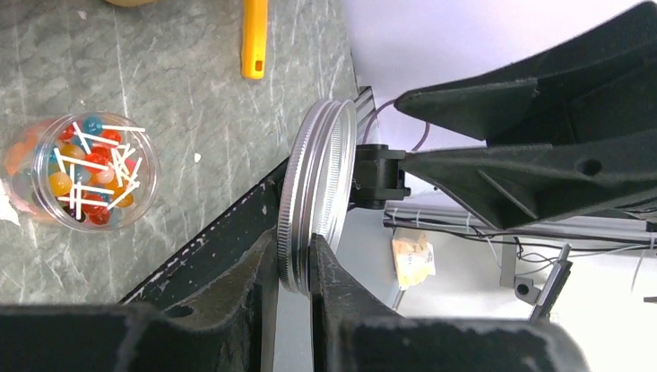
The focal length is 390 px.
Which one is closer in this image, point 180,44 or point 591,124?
point 591,124

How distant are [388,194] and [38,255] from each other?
38.3cm

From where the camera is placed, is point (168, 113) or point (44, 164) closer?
point (44, 164)

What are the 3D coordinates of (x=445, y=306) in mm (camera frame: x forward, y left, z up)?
(1206, -361, -373)

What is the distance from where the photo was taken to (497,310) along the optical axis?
1.140 meters

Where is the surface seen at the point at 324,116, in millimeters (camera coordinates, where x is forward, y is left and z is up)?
(153, 2, 27)

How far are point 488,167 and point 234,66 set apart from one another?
348 millimetres

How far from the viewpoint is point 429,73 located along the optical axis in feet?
2.409

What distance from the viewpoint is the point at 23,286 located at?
0.263 meters

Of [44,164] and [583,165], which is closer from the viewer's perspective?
[583,165]

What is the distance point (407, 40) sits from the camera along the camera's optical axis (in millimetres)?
723

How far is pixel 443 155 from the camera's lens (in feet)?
0.619

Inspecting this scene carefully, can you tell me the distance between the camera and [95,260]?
309mm

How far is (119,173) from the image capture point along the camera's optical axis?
0.894 feet

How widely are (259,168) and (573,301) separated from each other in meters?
0.758

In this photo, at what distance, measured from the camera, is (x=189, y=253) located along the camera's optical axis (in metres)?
0.397

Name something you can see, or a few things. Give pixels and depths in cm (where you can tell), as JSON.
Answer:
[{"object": "round silver metal lid", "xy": [316, 187]}, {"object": "small clear jar", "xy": [16, 181]}, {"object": "candies", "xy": [86, 168], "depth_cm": 25.1}]

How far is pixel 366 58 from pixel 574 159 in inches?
25.48
